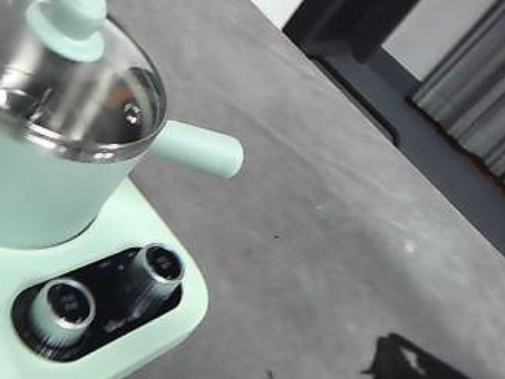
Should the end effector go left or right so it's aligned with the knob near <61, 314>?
Left
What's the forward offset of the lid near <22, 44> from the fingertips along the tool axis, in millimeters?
About 301mm
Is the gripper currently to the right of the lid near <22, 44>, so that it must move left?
Yes
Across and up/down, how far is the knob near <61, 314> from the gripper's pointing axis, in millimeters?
Left by 56mm, then down by 129mm
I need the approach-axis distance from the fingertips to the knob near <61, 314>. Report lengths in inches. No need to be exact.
About 9in
